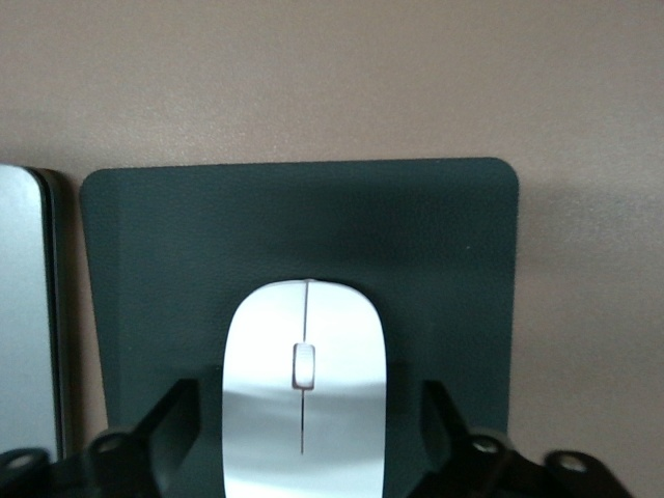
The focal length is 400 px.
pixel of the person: no person in view
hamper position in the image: no hamper visible
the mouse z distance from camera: 0.140 m
